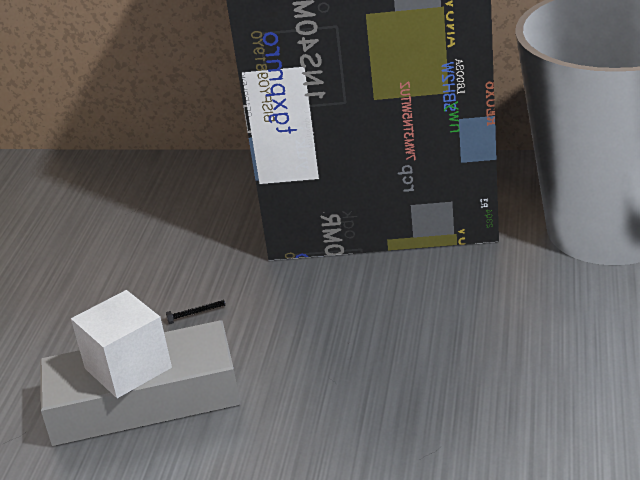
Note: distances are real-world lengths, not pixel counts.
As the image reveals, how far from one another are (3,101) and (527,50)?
29.8cm

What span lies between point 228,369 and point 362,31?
0.464ft

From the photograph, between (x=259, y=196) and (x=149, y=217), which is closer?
(x=259, y=196)

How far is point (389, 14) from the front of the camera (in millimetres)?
471

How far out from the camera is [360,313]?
1.636 ft

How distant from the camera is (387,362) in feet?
1.545

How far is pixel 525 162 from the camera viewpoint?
0.583 metres

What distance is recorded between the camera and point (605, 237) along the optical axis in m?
0.498

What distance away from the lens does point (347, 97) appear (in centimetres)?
49.1

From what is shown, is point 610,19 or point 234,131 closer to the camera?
point 610,19

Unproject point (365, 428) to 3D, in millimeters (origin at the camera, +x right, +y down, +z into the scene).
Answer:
(17, 69, 442)

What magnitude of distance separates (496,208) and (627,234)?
0.057 metres

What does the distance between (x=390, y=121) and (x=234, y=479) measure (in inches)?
6.35

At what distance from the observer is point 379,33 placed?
0.475m

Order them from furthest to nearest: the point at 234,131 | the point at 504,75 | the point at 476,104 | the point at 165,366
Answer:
1. the point at 234,131
2. the point at 504,75
3. the point at 476,104
4. the point at 165,366

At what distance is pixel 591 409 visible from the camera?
1.433ft

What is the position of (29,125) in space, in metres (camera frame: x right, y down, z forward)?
(-0.154, -0.061, 0.641)
